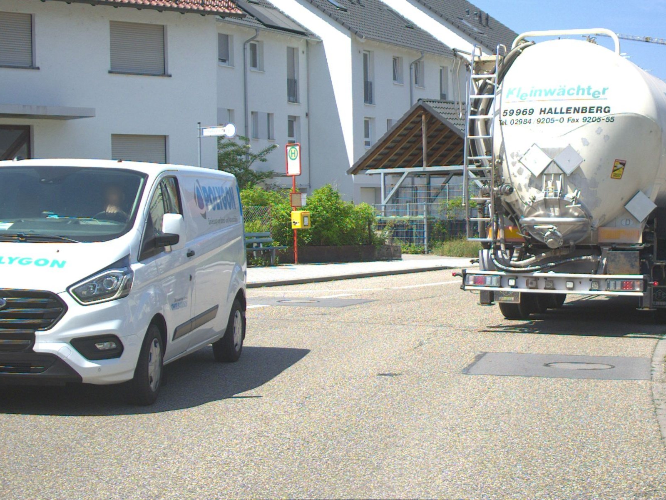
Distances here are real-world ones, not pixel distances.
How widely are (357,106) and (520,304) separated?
38.4 m

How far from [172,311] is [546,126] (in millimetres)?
7480

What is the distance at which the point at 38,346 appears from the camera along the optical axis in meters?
10.8

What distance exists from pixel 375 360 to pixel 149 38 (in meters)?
22.3

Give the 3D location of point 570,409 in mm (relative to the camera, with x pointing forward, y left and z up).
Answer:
(11420, -1904, -1267)

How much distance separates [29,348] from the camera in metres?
10.8

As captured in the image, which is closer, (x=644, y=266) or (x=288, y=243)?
(x=644, y=266)

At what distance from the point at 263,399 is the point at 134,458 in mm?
3020

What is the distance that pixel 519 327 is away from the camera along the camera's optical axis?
18986 millimetres

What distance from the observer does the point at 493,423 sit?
10.6 m

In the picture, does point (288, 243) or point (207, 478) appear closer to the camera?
point (207, 478)

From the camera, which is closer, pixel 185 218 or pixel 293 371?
pixel 185 218

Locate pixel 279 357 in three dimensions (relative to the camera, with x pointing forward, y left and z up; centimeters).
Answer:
(1509, 56, -113)

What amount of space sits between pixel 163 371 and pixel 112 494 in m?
3.63

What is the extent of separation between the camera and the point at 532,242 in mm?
18260

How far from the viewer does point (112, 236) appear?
1121 cm

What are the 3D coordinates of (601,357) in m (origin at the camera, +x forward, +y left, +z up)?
(15.54, -2.93, -1.16)

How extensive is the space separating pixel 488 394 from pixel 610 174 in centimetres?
597

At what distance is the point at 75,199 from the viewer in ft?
42.7

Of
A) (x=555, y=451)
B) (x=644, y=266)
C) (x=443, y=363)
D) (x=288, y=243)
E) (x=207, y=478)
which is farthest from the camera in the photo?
(x=288, y=243)

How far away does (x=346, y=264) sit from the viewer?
34722mm

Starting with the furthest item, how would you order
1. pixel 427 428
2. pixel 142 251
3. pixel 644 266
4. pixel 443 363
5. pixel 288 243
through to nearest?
pixel 288 243 → pixel 644 266 → pixel 443 363 → pixel 142 251 → pixel 427 428

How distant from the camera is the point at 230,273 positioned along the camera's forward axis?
13.6 meters
